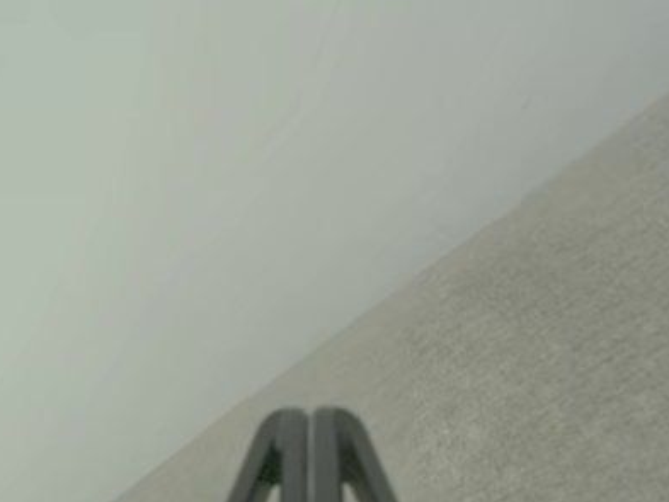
[INFO] viewer distance to the spot at (564, 492): 25.3 centimeters
[INFO] depth of the spot at (200, 16): 61.2 centimeters
[INFO] nearer of the spot at (552, 165) and the spot at (530, 281): the spot at (530, 281)
[INFO] the spot at (9, 262) depth (from camera): 69.5 centimeters
[INFO] distance camera to the spot at (414, 259): 68.8 centimeters
[INFO] camera range to the spot at (179, 164): 65.7 centimeters
[INFO] 3D dist the spot at (414, 259) to the spot at (552, 165): 12.6 centimeters
